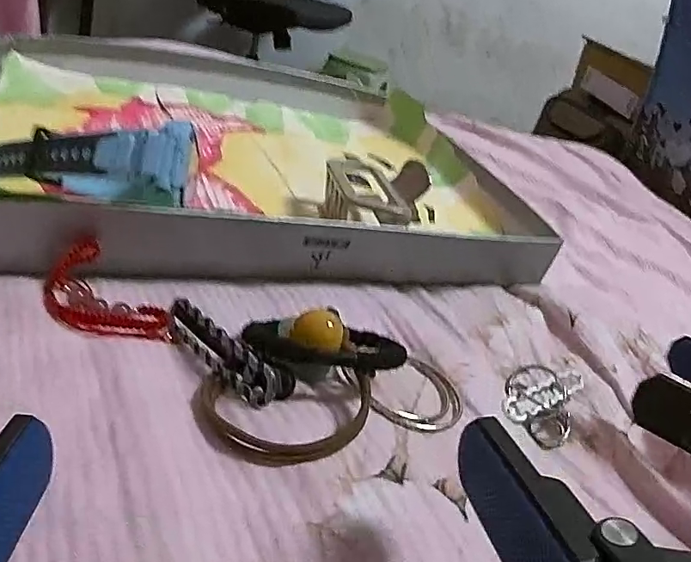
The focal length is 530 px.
the spot at pixel x=240, y=314 or the spot at pixel x=377, y=554 farther away = the spot at pixel x=240, y=314
the spot at pixel x=423, y=534 depth value = 0.127 m
the spot at pixel x=348, y=151 distance from viewpoint = 0.401 m
farther of the spot at pixel x=111, y=180 and the spot at pixel x=120, y=52 = the spot at pixel x=120, y=52
lens-to-spot at pixel x=471, y=258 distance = 0.279 m
the spot at pixel x=471, y=258–the spot at pixel x=423, y=534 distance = 0.177 m
